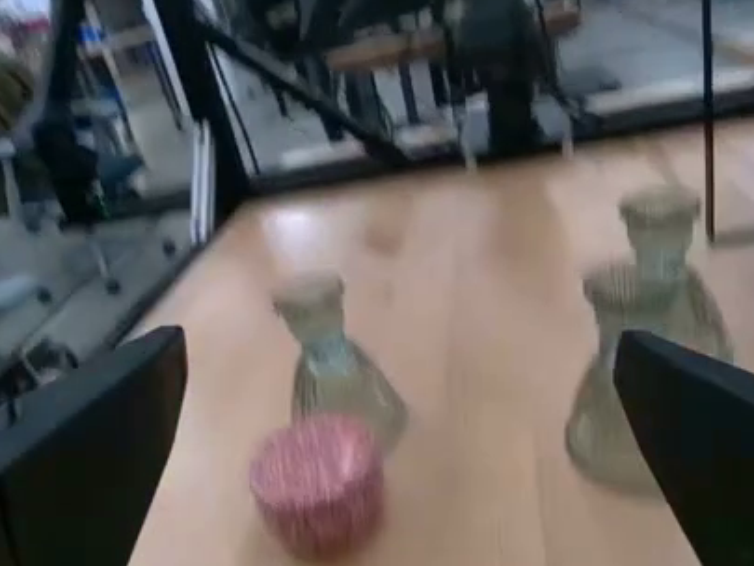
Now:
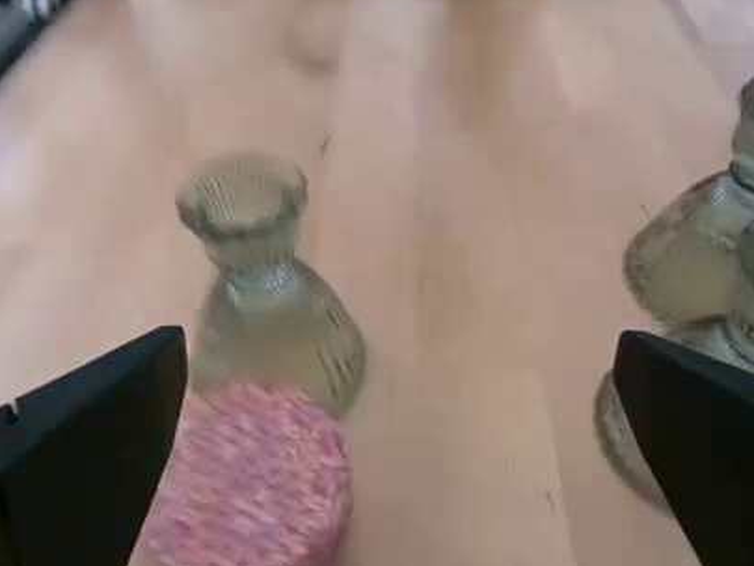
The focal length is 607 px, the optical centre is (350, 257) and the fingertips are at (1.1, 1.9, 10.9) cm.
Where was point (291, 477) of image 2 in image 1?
[339, 454]
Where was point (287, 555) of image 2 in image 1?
[333, 492]
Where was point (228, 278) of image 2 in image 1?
[305, 352]
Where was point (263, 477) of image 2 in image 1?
[322, 455]
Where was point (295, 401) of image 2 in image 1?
[345, 418]
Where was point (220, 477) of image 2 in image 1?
[297, 455]
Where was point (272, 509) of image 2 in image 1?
[327, 470]
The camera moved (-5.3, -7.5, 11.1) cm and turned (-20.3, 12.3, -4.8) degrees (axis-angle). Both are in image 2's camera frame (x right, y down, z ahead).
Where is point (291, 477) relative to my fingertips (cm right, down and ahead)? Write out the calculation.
In image 1: (339, 454)
Lens distortion: small
Corrected for the turn = (339, 454) rotated by (20.3, -12.3, 4.8) degrees = (201, 227)
Disparity in y = 227 - 477 = -250 px
Pixels from centre = 227 - 257 = -30 px
Depth = (focal length * move down - pixels from centre * move ahead) / disparity = (607 * (-7.5) - (-30) * 11.1) / (-250) = (-4552.5 - (-333)) / (-250) = -4219.5 / (-250) = 16.9 cm
Right of the camera = (x - centre x) * depth / focal length = (291 - 350) * 16.9 / 607 = -1.6 cm
Down from the camera = (y - centre y) * depth / focal length = (477 - 257) * 16.9 / 607 = 6.1 cm
From the fingertips = (right, down, depth) - fingertips = (-1.6, 6.1, 16.9) - (1.1, 1.9, 10.9) = (-2.7, 4.2, 6.0) cm
Would the fingertips close on that exact spot? no
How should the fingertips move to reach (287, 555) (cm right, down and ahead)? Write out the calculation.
In image 1: (333, 492)
Lens distortion: small
Corrected for the turn = (333, 492) rotated by (20.3, -12.3, 4.8) degrees = (194, 262)
Disparity in y = 262 - 555 = -293 px
Pixels from centre = 262 - 257 = 5 px
Depth = (focal length * move down - pixels from centre * move ahead) / disparity = (607 * (-7.5) - 5 * 11.1) / (-293) = (-4552.5 - 55.5) / (-293) = -4608 / (-293) = 15.7 cm
Right of the camera = (x - centre x) * depth / focal length = (287 - 350) * 15.7 / 607 = -1.6 cm
Down from the camera = (y - centre y) * depth / focal length = (555 - 257) * 15.7 / 607 = 7.7 cm
From the fingertips = (right, down, depth) - fingertips = (-1.6, 7.7, 15.7) - (1.1, 1.9, 10.9) = (-2.7, 5.8, 4.8) cm
Would the fingertips close on that exact spot? no
